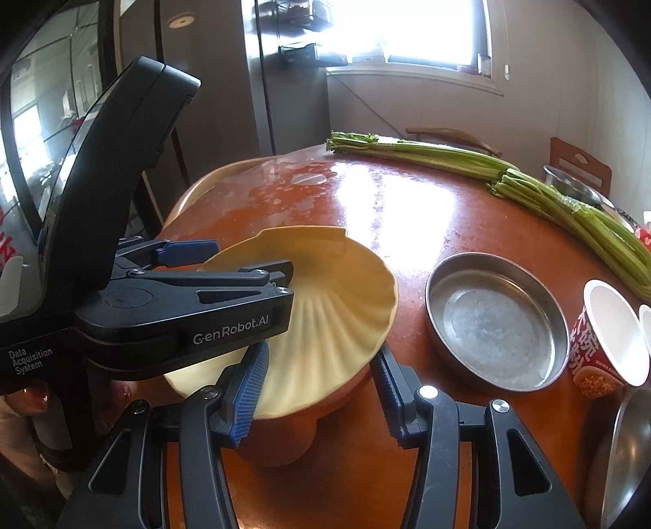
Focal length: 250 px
### Depth to the round metal tray at pixel column 496, row 321, please. I need it in m. Format: JSON
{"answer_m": 0.168}

### Report the depth value at the yellow shell-shaped plate at pixel column 333, row 317. I need it in m. Format: JSON
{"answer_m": 0.143}

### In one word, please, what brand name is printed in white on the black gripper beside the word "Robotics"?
GenDAS

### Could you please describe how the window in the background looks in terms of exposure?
The window is very bright and overexposed.

### Distance, the yellow shell-shaped plate at pixel column 333, row 317 to the round metal tray at pixel column 496, row 321? I need it in m. Format: JSON
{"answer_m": 0.141}

### What's the depth of the point at column 165, row 370 in this frame? I need it in m. Format: JSON
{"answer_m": 0.063}

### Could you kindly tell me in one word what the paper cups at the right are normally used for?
Drinking

